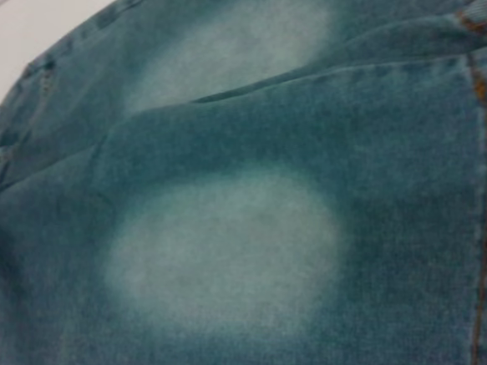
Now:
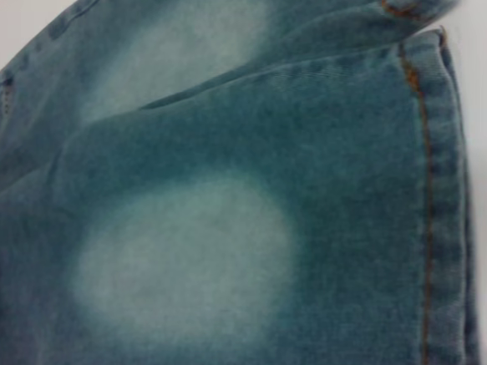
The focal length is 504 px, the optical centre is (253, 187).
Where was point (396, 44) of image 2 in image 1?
[465, 55]
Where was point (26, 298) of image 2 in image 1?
[52, 279]
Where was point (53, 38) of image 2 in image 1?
[101, 27]
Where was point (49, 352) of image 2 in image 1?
[73, 334]
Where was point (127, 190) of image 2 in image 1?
[170, 179]
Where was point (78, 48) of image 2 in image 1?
[127, 40]
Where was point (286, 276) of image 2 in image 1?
[331, 272]
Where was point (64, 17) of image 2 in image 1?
[114, 7]
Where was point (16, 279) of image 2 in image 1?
[43, 260]
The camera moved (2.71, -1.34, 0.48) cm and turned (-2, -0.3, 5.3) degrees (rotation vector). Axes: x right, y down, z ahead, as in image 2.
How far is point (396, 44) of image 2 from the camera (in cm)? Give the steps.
Match in image 1: (465, 55)
Lens distortion: small
Corrected for the turn = (465, 55) rotated by (2, 0.3, -5.3) degrees = (456, 16)
Disparity in x = 456 - 396 = 60 px
Pixels from centre = 456 - 253 = 203 px
Depth = (focal length * move right - pixels from centre * move ahead) / disparity = (504 * 2.71 - 203 * 0.48) / 60 = (1365.84 - 97.44) / 60 = 1268.4 / 60 = 21.1 cm
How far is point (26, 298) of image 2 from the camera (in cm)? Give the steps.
Match in image 1: (52, 279)
Lens distortion: small
Corrected for the turn = (52, 279) rotated by (2, 0.3, -5.3) degrees = (65, 279)
Disparity in x = 65 - 26 = 39 px
Pixels from centre = 65 - 253 = -188 px
Depth = (focal length * move right - pixels from centre * move ahead) / disparity = (504 * 2.71 - (-188) * 0.48) / 39 = (1365.84 - (-90.24)) / 39 = 1456.08 / 39 = 37.3 cm
